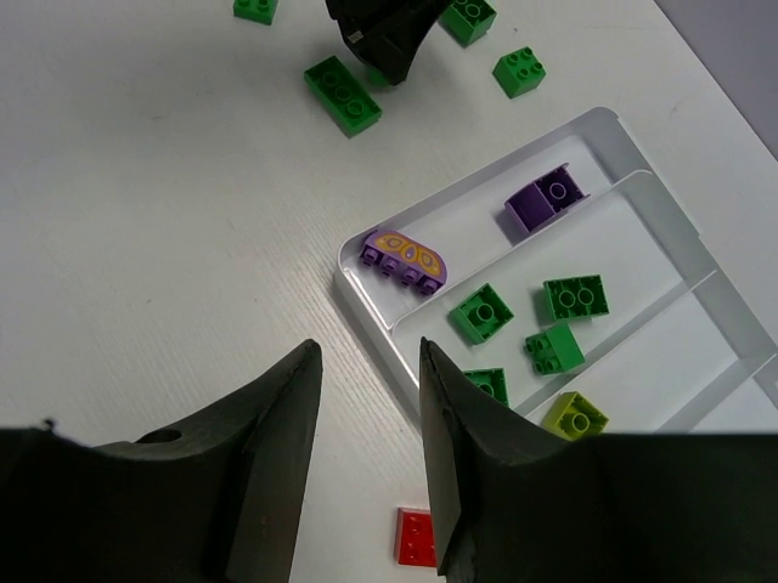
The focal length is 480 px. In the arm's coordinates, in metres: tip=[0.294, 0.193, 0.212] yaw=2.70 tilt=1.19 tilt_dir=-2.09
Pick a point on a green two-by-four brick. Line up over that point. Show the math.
Green two-by-four brick: pixel (353, 108)
Spot straight below the gripper: (325, 401)
Error right in the picture ≈ 0.008 m
Error up in the picture ≈ 0.231 m
Picture right, in the arm's axes = (cos(yaw), sin(yaw)) = (cos(2.70), sin(2.70)) = (-0.904, 0.427)
Picture up, in the arm's axes = (-sin(yaw), cos(yaw)) = (-0.427, -0.904)
Move = error right × picture right + error up × picture up = 0.008 × (-0.904, 0.427) + 0.231 × (-0.427, -0.904) = (-0.106, -0.205) m
New position = tip + move = (0.294, 0.193) + (-0.106, -0.205) = (0.188, -0.012) m
Length of the move = √((-0.106)² + (-0.205)²) = 0.231 m
Lined up before moving (within 0.02 m)? 0.231 ≥ 0.02, so no
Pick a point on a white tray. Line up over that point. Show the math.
White tray: pixel (682, 358)
Spot straight below the gripper: (325, 401)
Error right in the picture ≈ 0.292 m
Error up in the picture ≈ 0.041 m
Picture right, in the arm's axes = (cos(yaw), sin(yaw)) = (cos(2.70), sin(2.70)) = (-0.904, 0.427)
Picture up, in the arm's axes = (-sin(yaw), cos(yaw)) = (-0.427, -0.904)
Move = error right × picture right + error up × picture up = 0.292 × (-0.904, 0.427) + 0.041 × (-0.427, -0.904) = (-0.281, 0.088) m
New position = tip + move = (0.294, 0.193) + (-0.281, 0.088) = (0.013, 0.281) m
Length of the move = √((-0.281)² + 0.088²) = 0.294 m
Lined up before moving (within 0.02 m)? 0.294 ≥ 0.02, so no
